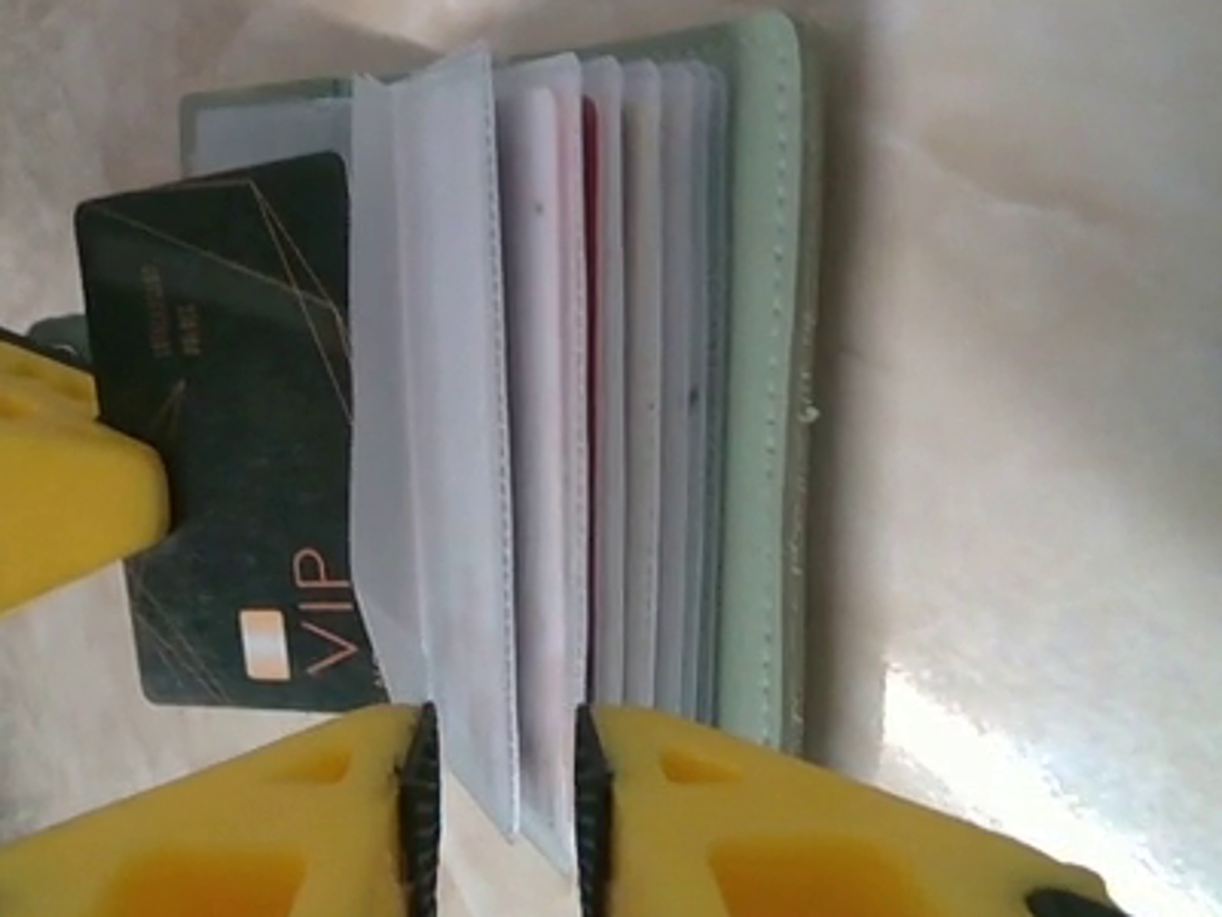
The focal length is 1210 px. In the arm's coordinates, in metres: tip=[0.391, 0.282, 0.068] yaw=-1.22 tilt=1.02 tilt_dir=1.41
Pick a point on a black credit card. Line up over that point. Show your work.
Black credit card: at (242, 438)
Going straight down, the gripper lands at: (930, 642)
Gap right in the picture ≈ -0.101 m
Gap up in the picture ≈ 0.015 m
Picture right, in the arm's axes = (cos(yaw), sin(yaw)) = (cos(-1.22), sin(-1.22)) = (0.344, -0.939)
Picture up, in the arm's axes = (-sin(yaw), cos(yaw)) = (0.939, 0.344)
Move = gap right * picture right + gap up * picture up = -0.101 * (0.344, -0.939) + 0.015 * (0.939, 0.344) = (-0.021, 0.100) m
New position = tip + move = (0.391, 0.282) + (-0.021, 0.100) = (0.370, 0.382) m
Length of the move = sqrt((-0.021)^2 + 0.100^2) = 0.102 m
Lined up already (within 0.02 m)? 0.102 >= 0.02, so no
